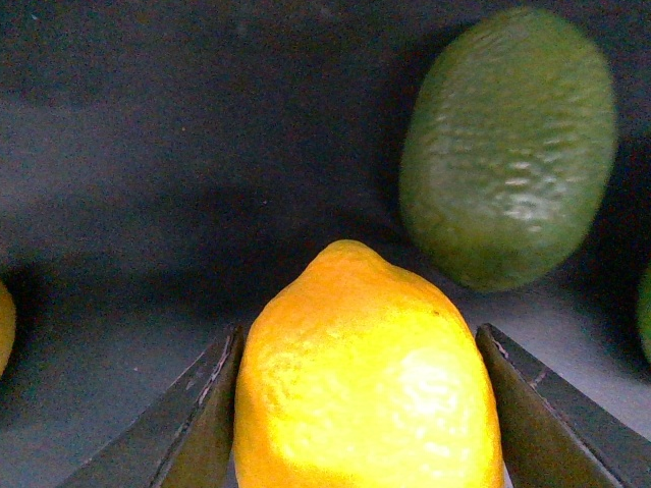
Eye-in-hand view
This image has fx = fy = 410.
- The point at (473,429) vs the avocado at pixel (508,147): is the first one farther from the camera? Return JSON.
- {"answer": false}
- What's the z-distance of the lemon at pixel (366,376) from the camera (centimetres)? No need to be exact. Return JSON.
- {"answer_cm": 8}
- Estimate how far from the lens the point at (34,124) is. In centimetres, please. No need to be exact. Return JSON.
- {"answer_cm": 16}
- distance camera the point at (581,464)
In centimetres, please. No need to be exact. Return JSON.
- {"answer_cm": 6}
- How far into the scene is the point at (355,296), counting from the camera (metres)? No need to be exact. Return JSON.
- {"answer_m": 0.08}
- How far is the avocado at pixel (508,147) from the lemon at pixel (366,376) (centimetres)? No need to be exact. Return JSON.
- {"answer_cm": 7}
